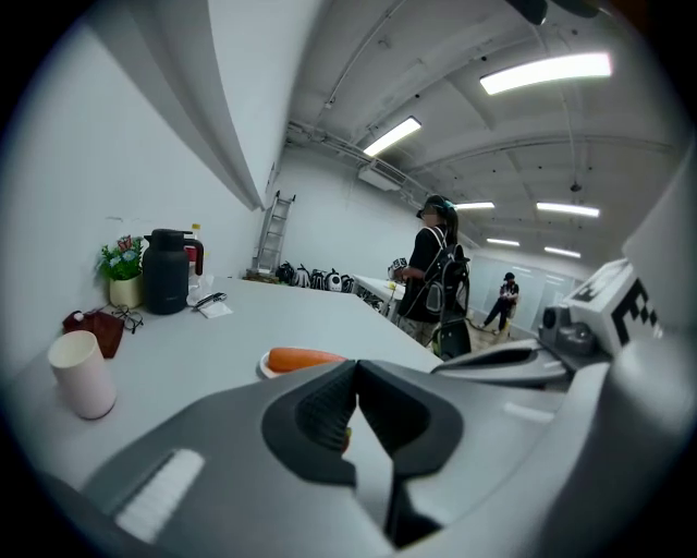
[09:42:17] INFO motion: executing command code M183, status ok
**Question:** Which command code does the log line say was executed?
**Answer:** Command code M183

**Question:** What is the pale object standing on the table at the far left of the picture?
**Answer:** It is a plain, light-coloured cup.

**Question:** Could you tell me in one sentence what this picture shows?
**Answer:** A gripper reaches over a pale table holding various household items, in a white room where two people dressed in dark clothes are in the background.

**Question:** the depth at the point at (477, 266)? No need to be exact.
**Answer:** 4.9 meters

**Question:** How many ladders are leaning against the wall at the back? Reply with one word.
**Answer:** One

